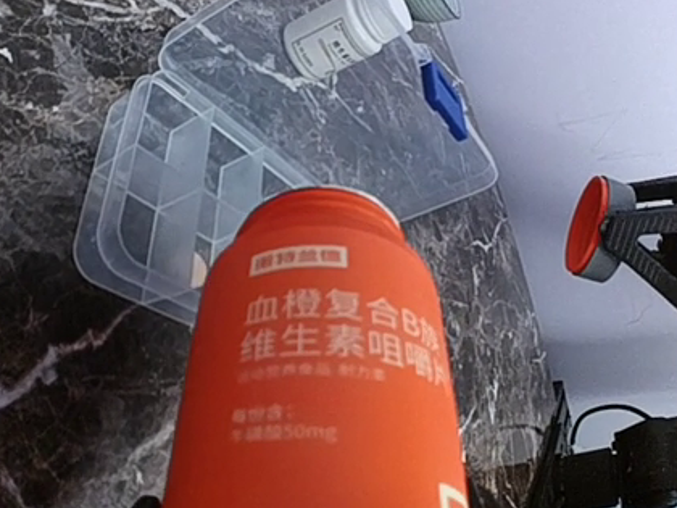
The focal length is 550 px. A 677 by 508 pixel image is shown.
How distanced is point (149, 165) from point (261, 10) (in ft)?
0.179

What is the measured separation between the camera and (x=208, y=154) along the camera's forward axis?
17.9cm

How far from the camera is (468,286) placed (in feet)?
1.375

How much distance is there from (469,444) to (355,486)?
29.5cm

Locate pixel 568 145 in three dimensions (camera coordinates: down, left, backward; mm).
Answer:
(-136, -298, -666)

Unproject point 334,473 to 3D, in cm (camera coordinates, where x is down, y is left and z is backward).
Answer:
(2.9, 0.0, -7.0)

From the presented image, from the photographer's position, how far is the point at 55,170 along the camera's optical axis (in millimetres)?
131

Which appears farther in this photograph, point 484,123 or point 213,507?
point 484,123

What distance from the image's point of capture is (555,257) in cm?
69.0

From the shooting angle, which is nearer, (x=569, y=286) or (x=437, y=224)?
(x=437, y=224)

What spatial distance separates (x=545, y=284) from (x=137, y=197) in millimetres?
647

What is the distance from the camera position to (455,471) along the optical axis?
3.22 inches

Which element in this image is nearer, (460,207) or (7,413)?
(7,413)

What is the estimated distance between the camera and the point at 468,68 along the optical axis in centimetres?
71.2

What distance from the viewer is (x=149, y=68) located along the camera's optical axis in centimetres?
17.2

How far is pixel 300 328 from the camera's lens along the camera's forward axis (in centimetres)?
8.7

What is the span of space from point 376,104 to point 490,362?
0.991 ft

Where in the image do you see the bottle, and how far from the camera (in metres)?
(321, 402), 0.077 metres
